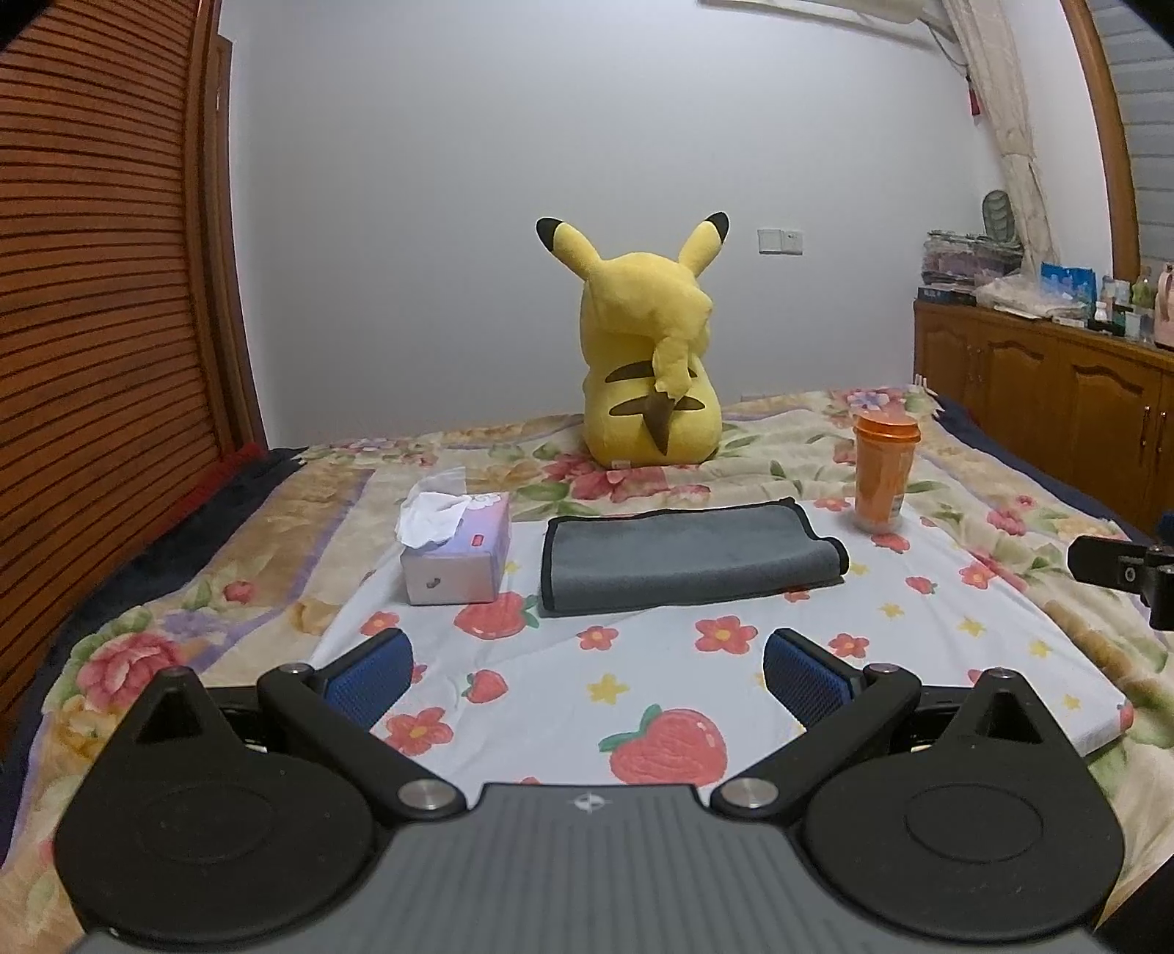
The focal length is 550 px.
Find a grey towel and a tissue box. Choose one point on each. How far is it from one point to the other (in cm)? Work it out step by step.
Grey towel: pixel (662, 558), depth ≈ 54.5 cm
Tissue box: pixel (462, 568), depth ≈ 50.1 cm
Offset in the image plane ≈ 19.2 cm
Depth offset = 54.5 - 50.1 = 4.4 cm
Distance = √(offset in the image plane² + depth offset²) = √(19.2² + 4.4²) = 19.7 cm
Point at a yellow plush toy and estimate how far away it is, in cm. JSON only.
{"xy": [654, 409], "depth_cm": 82.2}
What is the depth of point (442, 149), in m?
1.494
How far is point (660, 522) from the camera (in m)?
0.635
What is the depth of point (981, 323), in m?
1.398
